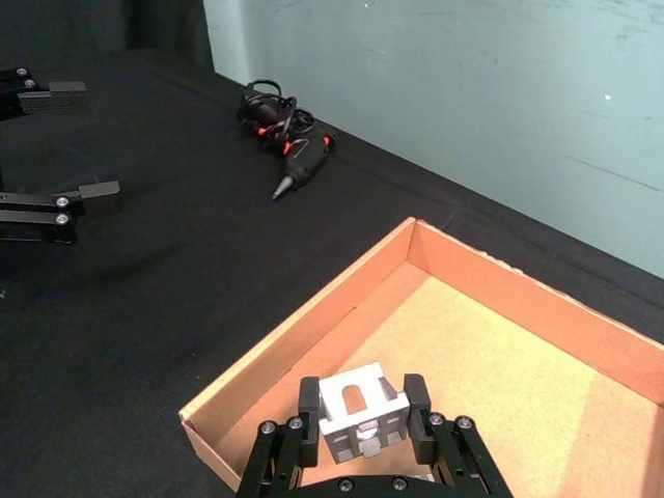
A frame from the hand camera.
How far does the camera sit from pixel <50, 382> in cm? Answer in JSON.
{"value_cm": 23}
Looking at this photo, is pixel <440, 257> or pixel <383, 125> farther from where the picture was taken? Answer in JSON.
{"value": "pixel <383, 125>"}
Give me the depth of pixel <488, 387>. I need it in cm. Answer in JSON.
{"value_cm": 24}
